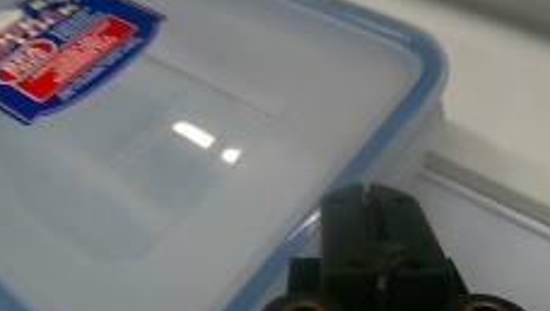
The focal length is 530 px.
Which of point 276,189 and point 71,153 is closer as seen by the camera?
point 276,189

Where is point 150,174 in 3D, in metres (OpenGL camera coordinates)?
(-0.029, -0.005, -0.127)

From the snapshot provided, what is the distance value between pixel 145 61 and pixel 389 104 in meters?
0.068

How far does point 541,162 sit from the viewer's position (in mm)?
176

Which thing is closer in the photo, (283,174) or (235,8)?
(283,174)

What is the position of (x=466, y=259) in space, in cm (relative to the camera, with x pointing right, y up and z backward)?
(6.5, -3.5, -17.1)

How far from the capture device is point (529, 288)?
0.530 ft

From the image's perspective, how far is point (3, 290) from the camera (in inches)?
4.35

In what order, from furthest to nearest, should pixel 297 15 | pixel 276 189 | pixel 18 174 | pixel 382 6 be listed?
pixel 382 6 → pixel 297 15 → pixel 18 174 → pixel 276 189

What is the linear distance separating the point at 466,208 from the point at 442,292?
4.74 inches

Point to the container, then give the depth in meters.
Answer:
(102, 145), 0.132 meters

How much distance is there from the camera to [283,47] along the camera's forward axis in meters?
0.150

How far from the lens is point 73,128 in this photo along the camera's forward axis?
136 mm

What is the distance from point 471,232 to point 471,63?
0.073m

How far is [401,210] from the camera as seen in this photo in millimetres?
92

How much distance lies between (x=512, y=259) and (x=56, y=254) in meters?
0.139

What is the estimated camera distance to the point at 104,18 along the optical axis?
0.164m

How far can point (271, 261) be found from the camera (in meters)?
0.097
